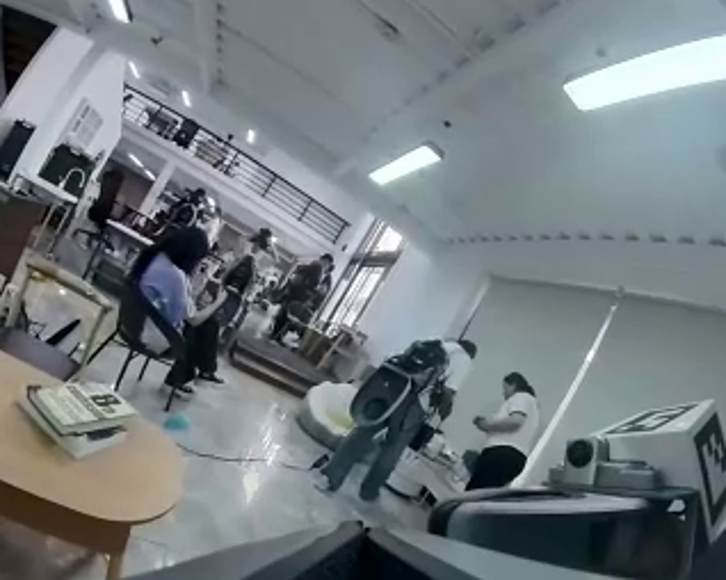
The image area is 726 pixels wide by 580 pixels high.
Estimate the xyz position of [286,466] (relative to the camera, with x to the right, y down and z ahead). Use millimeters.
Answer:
(-543, 1225, 2166)

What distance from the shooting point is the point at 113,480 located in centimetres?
62.3

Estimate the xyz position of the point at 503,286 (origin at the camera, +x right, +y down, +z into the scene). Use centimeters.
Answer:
(168.3, -7.6, 403.2)

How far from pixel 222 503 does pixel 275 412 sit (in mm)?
1766

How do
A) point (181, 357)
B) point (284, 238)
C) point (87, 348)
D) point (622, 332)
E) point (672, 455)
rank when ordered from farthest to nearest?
point (284, 238)
point (622, 332)
point (181, 357)
point (87, 348)
point (672, 455)

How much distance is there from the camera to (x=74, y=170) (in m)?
3.545

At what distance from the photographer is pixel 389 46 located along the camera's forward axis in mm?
2341

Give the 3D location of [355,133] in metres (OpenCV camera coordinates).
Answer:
(-0.085, -1.742, 3.797)

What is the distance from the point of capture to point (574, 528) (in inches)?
4.43

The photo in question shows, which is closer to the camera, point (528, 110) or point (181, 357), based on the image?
point (181, 357)

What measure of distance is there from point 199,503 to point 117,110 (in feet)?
25.060

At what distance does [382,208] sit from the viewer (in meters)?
4.794

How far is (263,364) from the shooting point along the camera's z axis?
4219 millimetres

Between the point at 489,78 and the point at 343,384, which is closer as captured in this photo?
the point at 489,78

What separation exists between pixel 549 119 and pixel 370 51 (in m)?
1.378

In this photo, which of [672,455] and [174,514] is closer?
[672,455]

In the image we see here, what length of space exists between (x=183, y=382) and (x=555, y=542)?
8.375 ft

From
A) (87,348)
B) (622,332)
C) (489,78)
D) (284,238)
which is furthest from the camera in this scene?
(284,238)

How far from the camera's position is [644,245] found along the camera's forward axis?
2547 mm

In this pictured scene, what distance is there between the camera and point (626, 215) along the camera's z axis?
2424mm

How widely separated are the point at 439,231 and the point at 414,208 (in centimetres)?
54.5

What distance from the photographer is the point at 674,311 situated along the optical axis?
2263 mm

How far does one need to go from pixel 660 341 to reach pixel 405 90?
2859 millimetres
